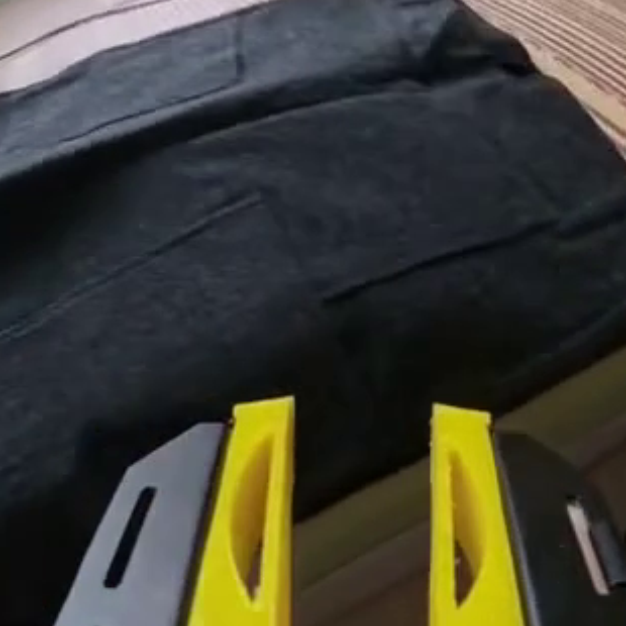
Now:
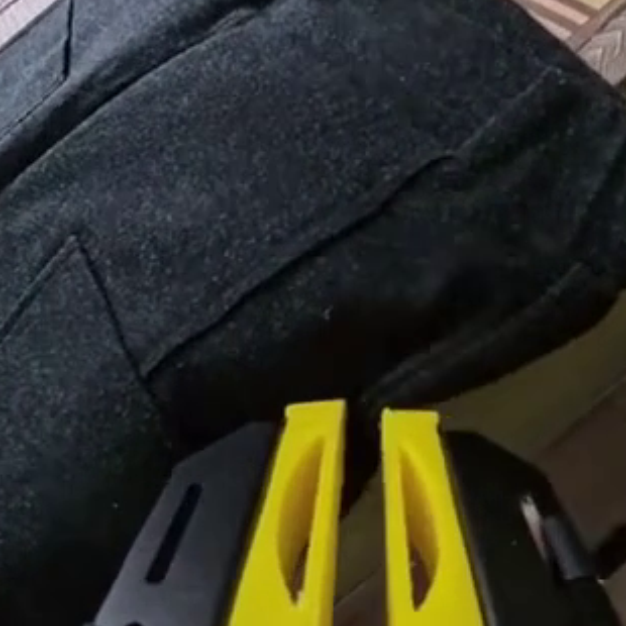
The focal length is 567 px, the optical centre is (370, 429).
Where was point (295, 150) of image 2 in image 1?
[456, 187]
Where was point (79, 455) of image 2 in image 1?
[249, 343]
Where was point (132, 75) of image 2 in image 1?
[313, 99]
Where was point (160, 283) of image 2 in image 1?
[342, 243]
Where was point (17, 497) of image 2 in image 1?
[169, 367]
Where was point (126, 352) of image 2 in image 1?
[309, 280]
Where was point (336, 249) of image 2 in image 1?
[483, 254]
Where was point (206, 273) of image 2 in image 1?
[383, 245]
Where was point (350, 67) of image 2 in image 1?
[498, 146]
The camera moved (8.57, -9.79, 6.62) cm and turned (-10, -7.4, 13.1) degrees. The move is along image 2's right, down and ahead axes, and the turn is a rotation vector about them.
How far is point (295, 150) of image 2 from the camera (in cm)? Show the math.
Same point in image 1: (456, 187)
Lens distortion: too large to triangulate
Depth by eye ≈ 23.2 cm
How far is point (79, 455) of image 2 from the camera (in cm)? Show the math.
Same point in image 1: (249, 343)
Lens distortion: too large to triangulate
Depth by eye ≈ 23.1 cm
